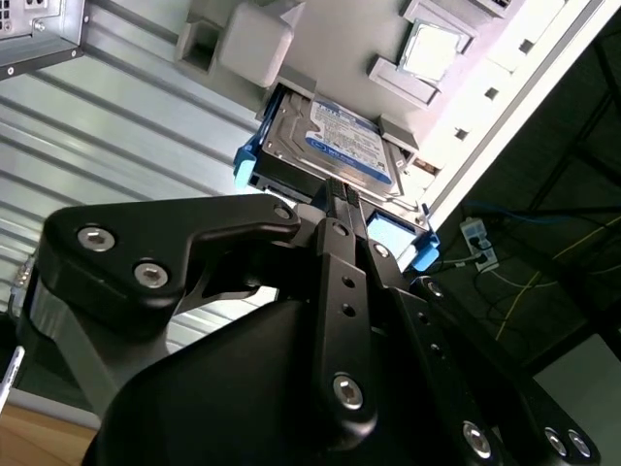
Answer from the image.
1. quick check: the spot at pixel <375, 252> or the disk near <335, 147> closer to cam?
The spot at pixel <375, 252>
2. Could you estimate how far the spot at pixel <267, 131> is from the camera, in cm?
21.1 cm
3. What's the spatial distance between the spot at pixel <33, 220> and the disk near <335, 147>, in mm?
365 mm
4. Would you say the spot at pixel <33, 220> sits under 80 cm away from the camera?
Yes
